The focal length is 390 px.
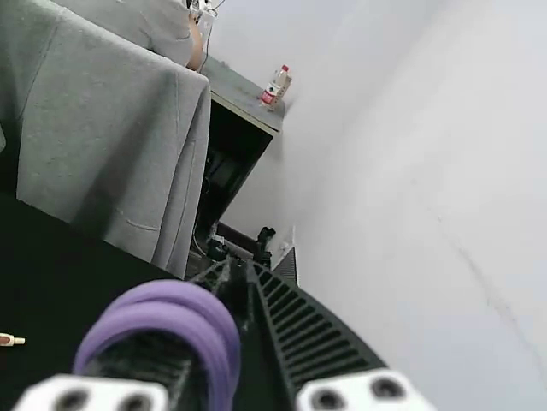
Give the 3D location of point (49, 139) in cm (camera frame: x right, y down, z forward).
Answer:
(-35.4, -10.2, 63.1)

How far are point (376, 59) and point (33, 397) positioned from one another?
171.6 centimetres

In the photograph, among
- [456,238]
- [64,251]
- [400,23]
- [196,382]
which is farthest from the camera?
[400,23]

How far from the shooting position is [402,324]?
2.652ft

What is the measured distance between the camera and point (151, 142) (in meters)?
0.677

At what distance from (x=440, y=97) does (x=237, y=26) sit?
1.107 metres

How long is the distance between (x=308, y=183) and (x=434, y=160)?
828mm

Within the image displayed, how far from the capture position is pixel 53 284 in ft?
1.598

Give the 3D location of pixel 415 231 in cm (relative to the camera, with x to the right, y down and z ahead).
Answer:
(34.9, 7.1, 91.6)

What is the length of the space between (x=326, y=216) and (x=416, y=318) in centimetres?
68.4

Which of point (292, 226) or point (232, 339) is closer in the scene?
point (232, 339)

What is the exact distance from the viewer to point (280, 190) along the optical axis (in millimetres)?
1904

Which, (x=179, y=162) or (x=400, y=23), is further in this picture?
(x=400, y=23)

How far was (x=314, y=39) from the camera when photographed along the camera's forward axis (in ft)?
5.865

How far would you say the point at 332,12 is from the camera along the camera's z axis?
1720 millimetres

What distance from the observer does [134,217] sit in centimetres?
72.1

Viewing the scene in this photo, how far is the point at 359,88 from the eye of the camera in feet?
5.383

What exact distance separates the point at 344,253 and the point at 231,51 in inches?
47.54

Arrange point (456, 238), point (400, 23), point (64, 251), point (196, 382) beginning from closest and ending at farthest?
point (196, 382) → point (64, 251) → point (456, 238) → point (400, 23)

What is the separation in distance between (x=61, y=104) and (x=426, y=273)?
753 mm

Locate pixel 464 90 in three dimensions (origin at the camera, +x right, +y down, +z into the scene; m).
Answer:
(0.517, -0.293, 1.023)

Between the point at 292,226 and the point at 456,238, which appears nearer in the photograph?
the point at 456,238

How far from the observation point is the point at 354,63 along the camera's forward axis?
1.681 metres
